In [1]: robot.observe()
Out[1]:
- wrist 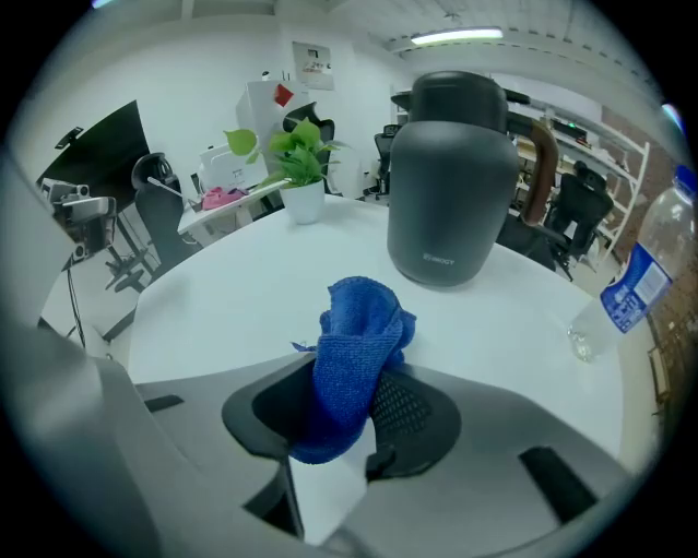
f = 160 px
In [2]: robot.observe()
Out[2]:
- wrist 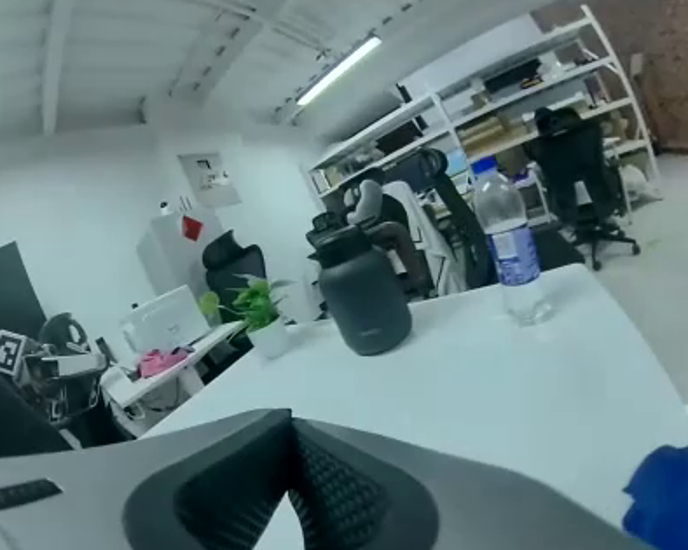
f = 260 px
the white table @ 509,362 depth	311 millimetres
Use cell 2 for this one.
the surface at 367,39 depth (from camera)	2077 millimetres
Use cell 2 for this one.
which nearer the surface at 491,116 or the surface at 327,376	The surface at 327,376
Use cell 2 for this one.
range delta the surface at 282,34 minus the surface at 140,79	474 millimetres
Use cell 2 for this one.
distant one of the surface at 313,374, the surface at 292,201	The surface at 292,201
